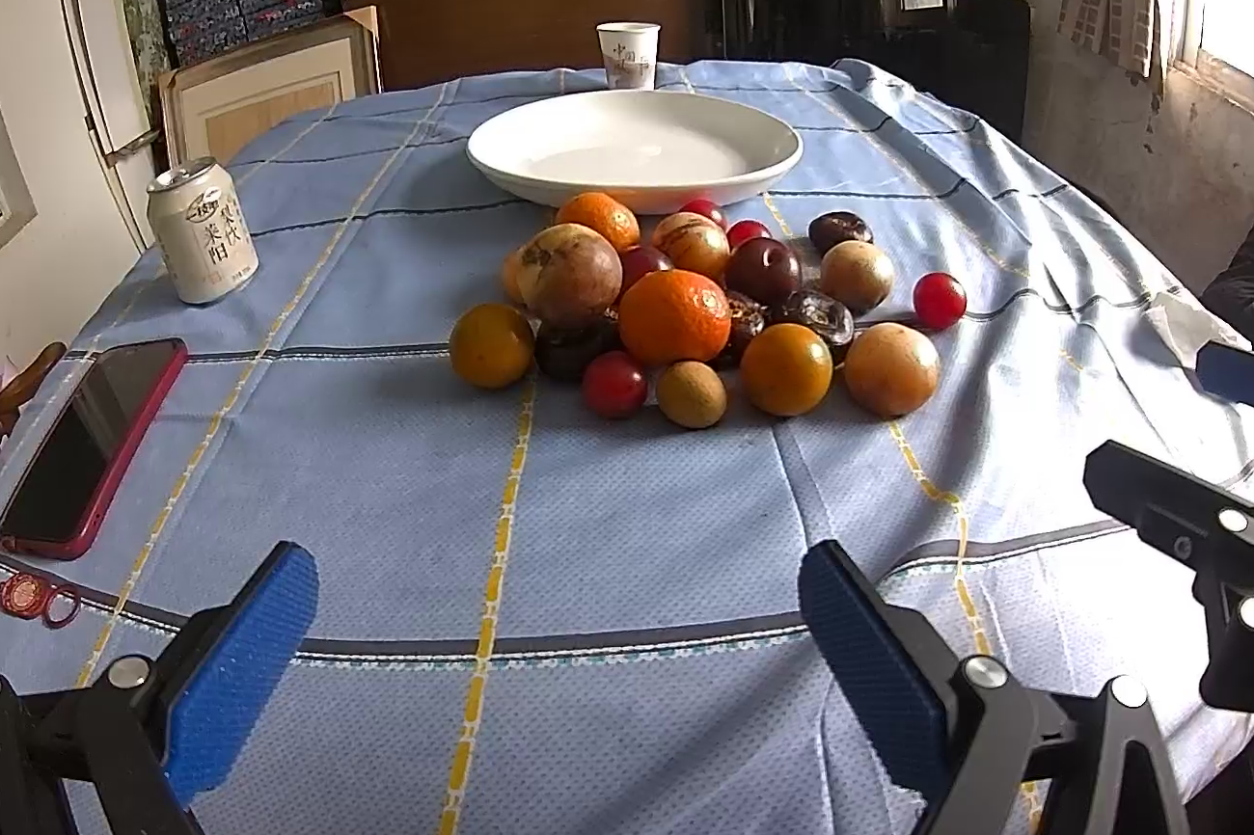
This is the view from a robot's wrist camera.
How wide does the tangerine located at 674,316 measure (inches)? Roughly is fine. 2 in.
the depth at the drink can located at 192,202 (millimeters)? 313 mm.
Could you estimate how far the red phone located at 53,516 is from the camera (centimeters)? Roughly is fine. 21 cm.
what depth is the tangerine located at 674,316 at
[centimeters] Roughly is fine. 23 cm.
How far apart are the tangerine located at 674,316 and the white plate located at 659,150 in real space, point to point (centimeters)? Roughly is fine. 30 cm.
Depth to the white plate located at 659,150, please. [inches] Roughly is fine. 18 in.
